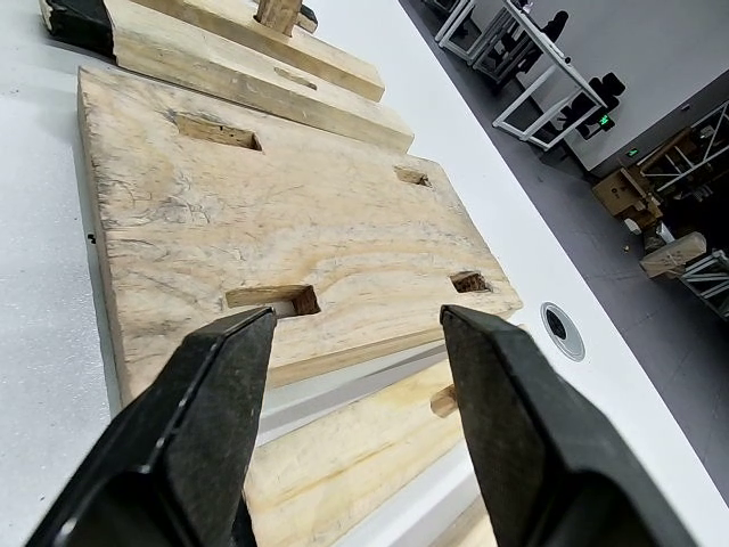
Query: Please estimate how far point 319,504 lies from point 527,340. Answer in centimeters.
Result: Around 8.2 centimetres.
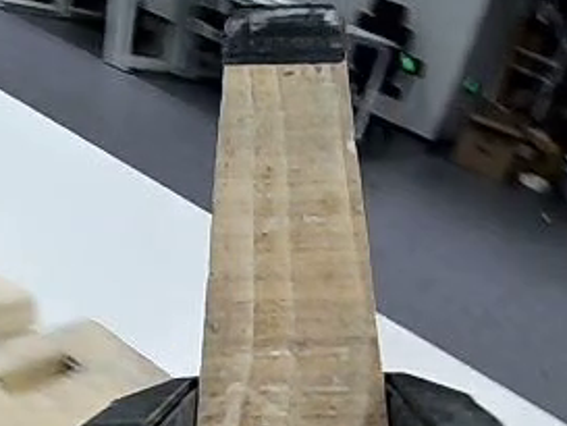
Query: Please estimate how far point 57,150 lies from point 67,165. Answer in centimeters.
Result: Around 3.2 centimetres.
